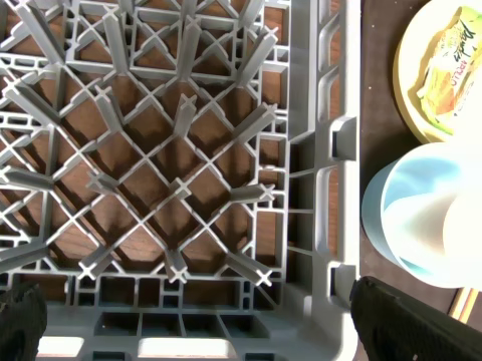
Query: how much do we translate the arm in the plane normal to the approach direction to target the yellow plate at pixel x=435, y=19
In centimetres, please.
Result: right 23.8 centimeters and up 7.5 centimeters
Query: Depth estimate for the yellow plate, please. In centimetres, please.
Result: 32.0 centimeters
